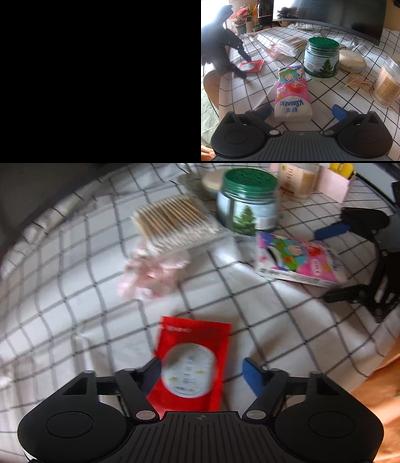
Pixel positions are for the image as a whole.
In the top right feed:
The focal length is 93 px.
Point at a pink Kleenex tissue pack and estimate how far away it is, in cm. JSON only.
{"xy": [292, 94], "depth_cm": 13.8}
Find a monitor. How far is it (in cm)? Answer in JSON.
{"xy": [337, 12], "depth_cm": 25.2}
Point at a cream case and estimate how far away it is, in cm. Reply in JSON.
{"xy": [352, 61], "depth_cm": 20.3}
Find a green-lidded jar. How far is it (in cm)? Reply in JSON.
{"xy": [321, 58], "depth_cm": 15.8}
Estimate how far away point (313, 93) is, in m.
0.17
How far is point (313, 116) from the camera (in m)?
0.14
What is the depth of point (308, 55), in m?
0.17
